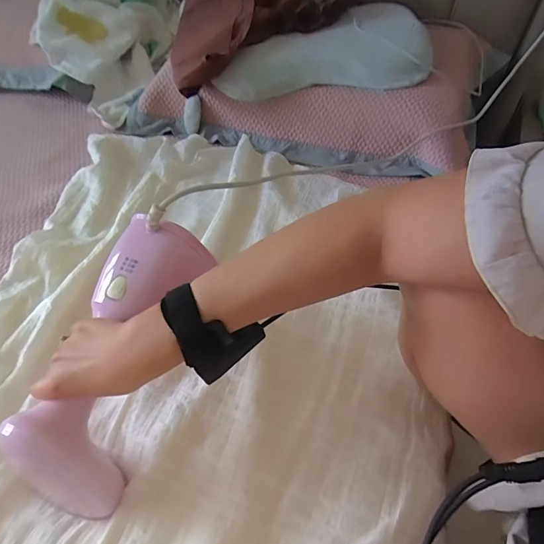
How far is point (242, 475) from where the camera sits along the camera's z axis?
1.236 feet

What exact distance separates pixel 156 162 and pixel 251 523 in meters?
0.543

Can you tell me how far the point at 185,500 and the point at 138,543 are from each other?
0.165 ft

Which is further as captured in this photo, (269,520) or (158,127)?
(158,127)

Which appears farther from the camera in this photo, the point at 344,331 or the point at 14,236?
the point at 14,236

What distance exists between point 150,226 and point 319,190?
12.93 inches

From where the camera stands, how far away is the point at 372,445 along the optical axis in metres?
0.401

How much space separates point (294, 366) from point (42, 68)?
2.557ft

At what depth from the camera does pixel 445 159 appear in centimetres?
61.0

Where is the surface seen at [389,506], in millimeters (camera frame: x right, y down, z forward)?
(114, 226, 366)

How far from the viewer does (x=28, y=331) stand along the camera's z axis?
1.545ft

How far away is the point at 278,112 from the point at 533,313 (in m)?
0.557

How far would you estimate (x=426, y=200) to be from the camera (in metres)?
0.266

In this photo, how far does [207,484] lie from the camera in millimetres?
381

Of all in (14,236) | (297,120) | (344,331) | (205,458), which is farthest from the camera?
(297,120)

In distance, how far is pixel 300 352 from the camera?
1.532ft

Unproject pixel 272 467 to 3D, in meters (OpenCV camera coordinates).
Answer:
(0.001, 0.196, 0.385)

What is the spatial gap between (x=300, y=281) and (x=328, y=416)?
0.201 metres

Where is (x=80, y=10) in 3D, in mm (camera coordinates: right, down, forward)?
(-346, -473, 698)

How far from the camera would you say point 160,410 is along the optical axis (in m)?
0.424

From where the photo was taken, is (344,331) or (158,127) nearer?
(344,331)

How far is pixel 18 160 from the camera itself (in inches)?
27.38

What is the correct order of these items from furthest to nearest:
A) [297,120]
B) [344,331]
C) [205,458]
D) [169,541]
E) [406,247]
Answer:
[297,120] → [344,331] → [205,458] → [169,541] → [406,247]
